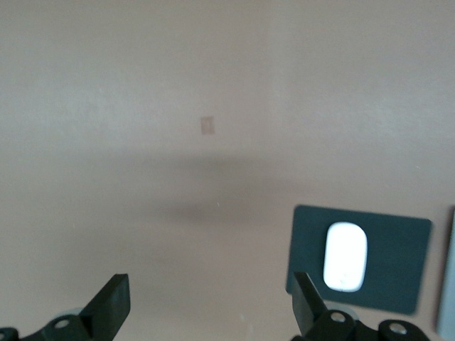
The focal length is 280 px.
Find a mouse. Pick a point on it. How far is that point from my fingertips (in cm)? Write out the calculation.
Where the fingertips would meet: pixel (212, 277), depth ≈ 16.4 cm
Mouse: pixel (346, 243), depth ≈ 43.3 cm
Forward = object depth - fingertip depth = 43.3 - 16.4 = 26.9 cm
Right of the fingertips ≈ 19.5 cm
Down from the fingertips ≈ 4.8 cm
Total distance = sqrt(forward^2 + right^2 + down^2) = sqrt(26.9^2 + 19.5^2 + 4.8^2) = 33.6 cm
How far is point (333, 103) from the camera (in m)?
0.41
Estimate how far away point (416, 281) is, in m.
0.43
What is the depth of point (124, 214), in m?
0.52
